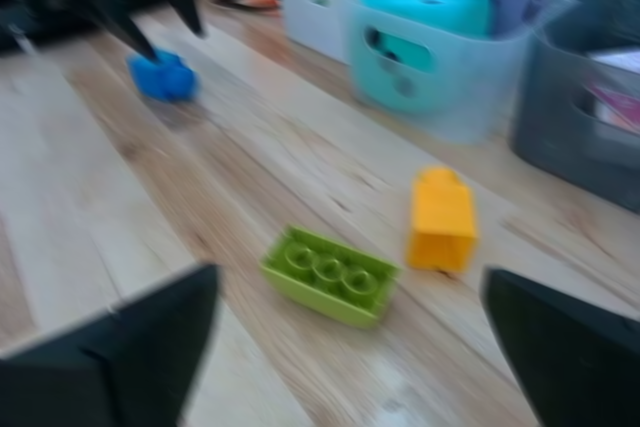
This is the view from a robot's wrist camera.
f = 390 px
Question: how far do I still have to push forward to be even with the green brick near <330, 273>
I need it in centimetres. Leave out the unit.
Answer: 8.1

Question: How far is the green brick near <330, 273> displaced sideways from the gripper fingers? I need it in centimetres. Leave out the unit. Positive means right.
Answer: -0.5

